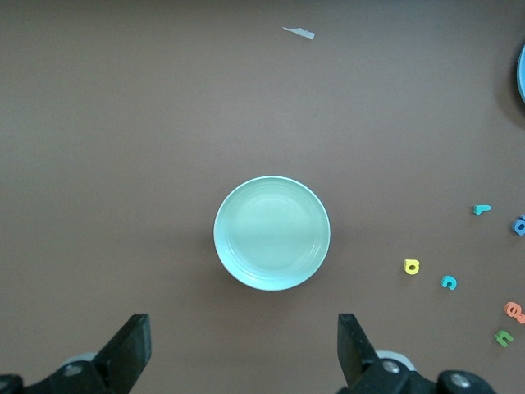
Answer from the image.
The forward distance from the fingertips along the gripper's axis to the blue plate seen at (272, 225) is 39.6 centimeters.
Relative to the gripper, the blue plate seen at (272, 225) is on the right.
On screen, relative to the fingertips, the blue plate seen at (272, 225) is higher.
